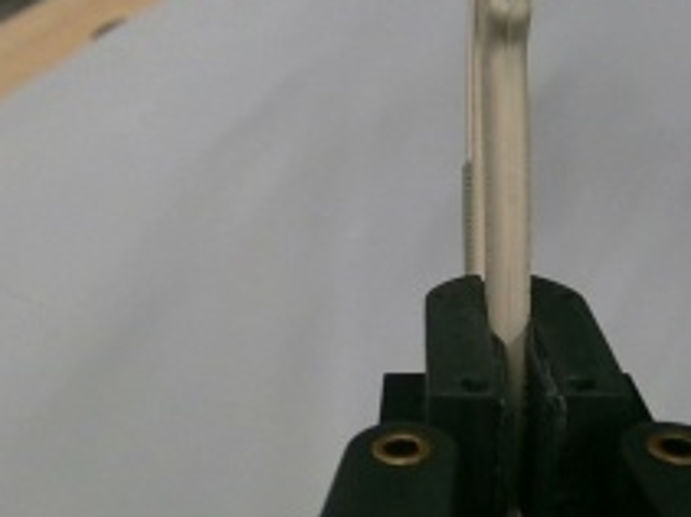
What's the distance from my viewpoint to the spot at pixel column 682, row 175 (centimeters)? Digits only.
35.5
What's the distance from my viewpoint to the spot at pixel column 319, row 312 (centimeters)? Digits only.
31.8
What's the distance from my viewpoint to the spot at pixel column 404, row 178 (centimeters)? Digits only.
36.8
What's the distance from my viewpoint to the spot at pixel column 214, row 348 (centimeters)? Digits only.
31.1
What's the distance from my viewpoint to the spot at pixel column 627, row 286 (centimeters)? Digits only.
31.3
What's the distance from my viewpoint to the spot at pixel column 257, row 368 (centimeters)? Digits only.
30.3
